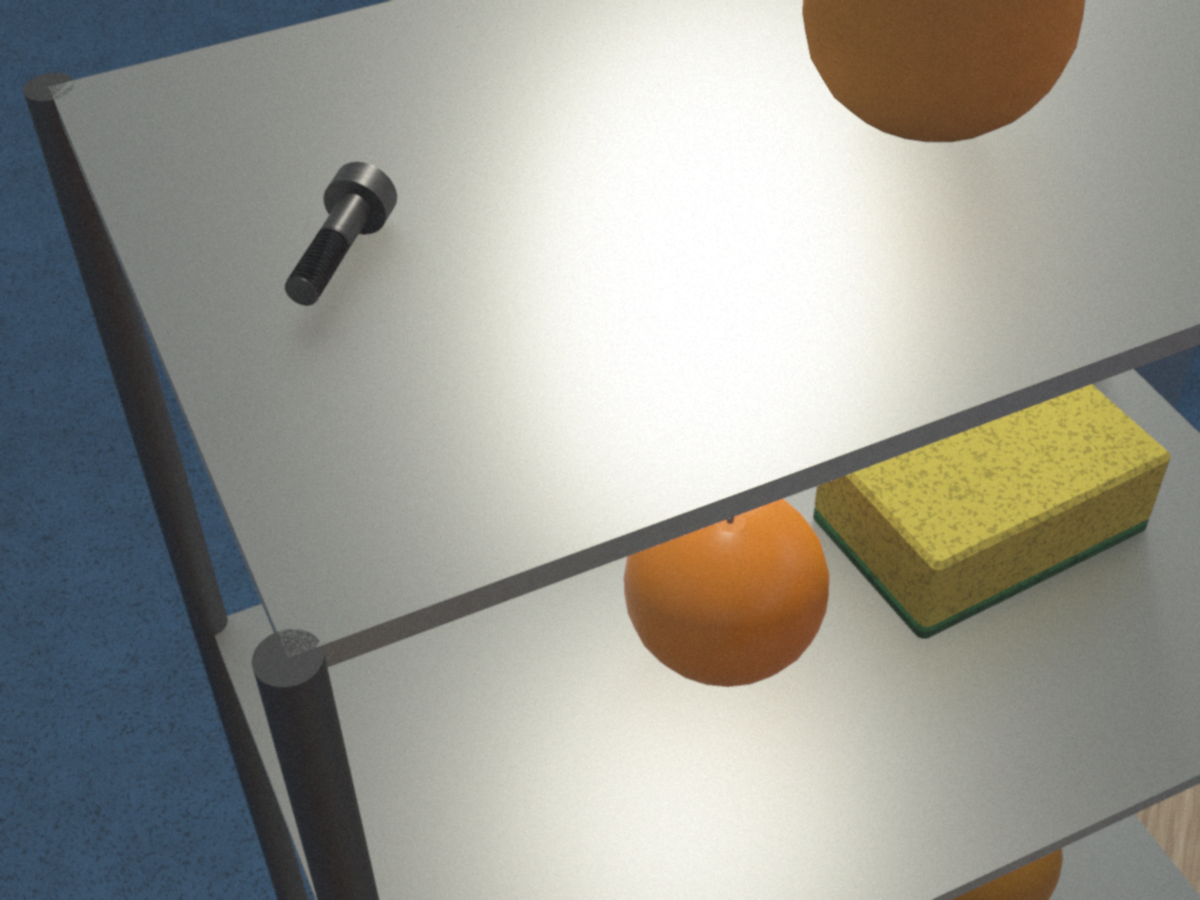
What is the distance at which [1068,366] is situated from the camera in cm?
34.0

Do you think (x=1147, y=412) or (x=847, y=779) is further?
(x=1147, y=412)

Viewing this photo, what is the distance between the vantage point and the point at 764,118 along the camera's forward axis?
40.4cm

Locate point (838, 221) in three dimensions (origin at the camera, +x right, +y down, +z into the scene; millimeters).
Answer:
(55, -53, 375)

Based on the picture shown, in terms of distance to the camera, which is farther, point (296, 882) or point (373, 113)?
point (296, 882)

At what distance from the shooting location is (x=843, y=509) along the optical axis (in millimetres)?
582

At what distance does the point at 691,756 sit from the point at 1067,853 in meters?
0.303

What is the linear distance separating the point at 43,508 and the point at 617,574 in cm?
202.0

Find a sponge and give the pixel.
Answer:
(995, 507)

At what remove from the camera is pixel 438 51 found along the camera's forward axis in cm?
42.7

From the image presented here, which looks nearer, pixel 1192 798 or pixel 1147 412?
pixel 1147 412

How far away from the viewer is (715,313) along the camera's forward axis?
353mm

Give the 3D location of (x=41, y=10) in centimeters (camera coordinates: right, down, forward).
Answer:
(-116.9, -92.0, 340.8)

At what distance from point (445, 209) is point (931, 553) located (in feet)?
0.776

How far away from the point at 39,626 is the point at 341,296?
2.067 meters

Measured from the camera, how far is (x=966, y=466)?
57.0cm

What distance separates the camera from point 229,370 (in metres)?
0.343

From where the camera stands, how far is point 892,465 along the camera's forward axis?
0.571 metres
